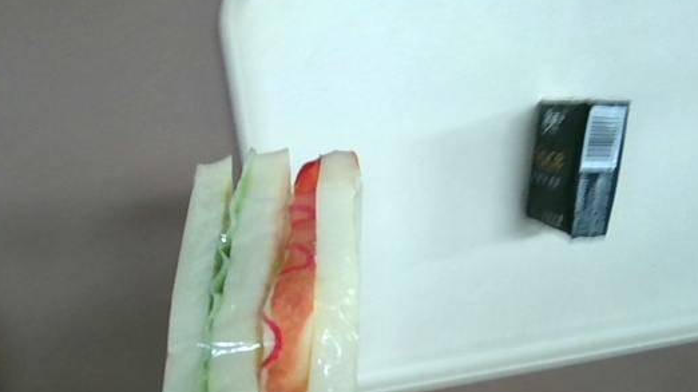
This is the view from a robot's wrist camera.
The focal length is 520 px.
object width the black box seen at x=578, y=166 - 5.1 centimeters.
depth at the black box seen at x=578, y=166 - 28.3 centimeters.
farther target (the sandwich seen at x=262, y=369, the tray seen at x=435, y=142) - The tray.
the black box seen at x=578, y=166 longest visible dimension - 7.2 centimeters.
the sandwich seen at x=262, y=369 → the black box seen at x=578, y=166 length - 24.6 centimeters.
